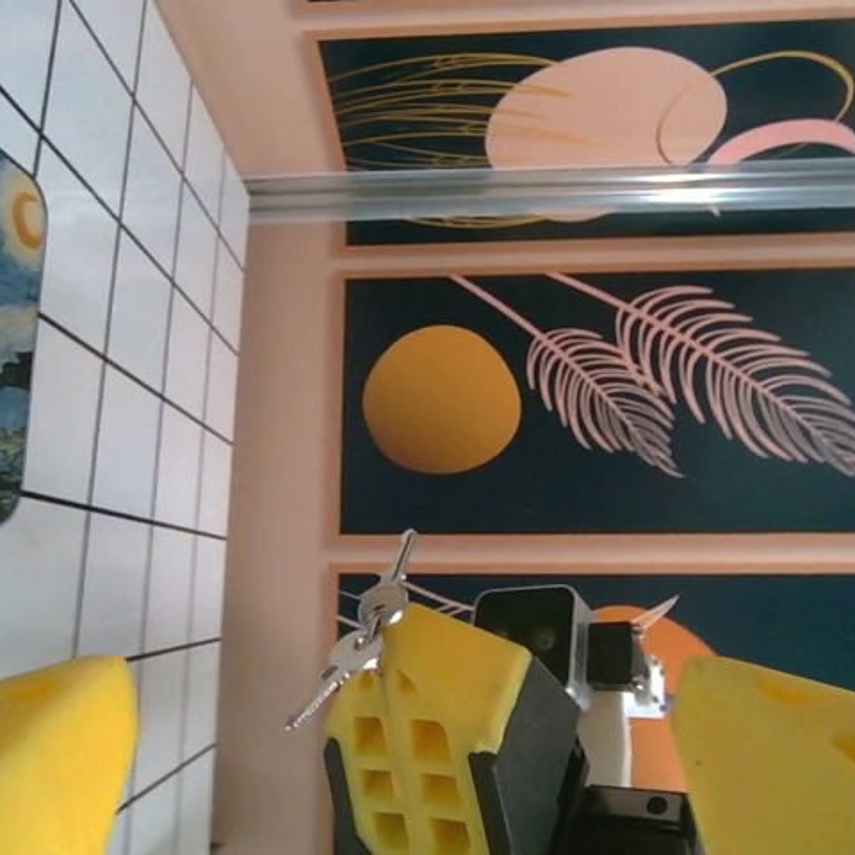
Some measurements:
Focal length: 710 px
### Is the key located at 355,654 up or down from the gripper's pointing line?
Down

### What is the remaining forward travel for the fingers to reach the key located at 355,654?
6.0 cm

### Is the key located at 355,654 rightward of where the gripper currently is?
No

